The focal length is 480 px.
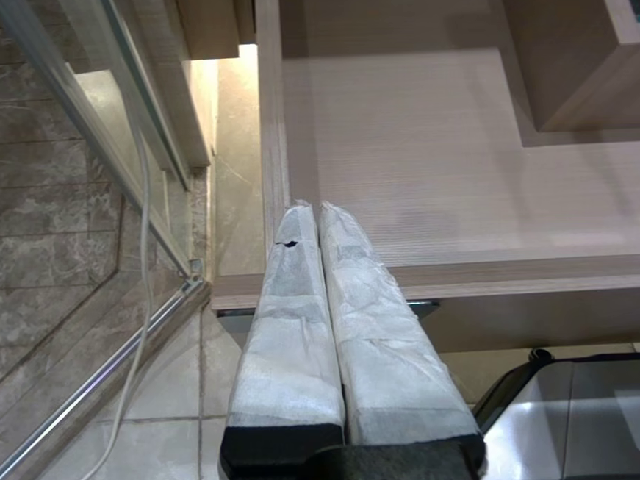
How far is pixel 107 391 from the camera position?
0.572m

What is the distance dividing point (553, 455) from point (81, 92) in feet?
1.460

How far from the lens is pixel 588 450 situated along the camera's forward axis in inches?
15.83

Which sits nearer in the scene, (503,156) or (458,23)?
(503,156)

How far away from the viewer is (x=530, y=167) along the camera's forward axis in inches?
18.64

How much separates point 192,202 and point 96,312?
203mm

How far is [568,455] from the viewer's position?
400mm

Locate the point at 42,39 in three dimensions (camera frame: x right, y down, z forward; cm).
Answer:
(-15.0, -10.8, 24.2)

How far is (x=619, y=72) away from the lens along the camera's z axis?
0.410 m

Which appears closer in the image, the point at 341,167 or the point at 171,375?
the point at 341,167

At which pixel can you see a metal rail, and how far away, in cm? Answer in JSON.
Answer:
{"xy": [88, 387], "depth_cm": 56.3}

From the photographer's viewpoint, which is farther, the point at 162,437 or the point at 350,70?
the point at 162,437

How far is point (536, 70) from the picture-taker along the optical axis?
479 mm

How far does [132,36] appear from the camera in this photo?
41.5 centimetres

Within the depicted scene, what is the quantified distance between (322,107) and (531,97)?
205 mm

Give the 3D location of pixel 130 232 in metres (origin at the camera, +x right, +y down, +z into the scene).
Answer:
(-0.285, -0.010, 0.683)

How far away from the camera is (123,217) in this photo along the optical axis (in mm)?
688

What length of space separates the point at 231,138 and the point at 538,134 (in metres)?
0.464
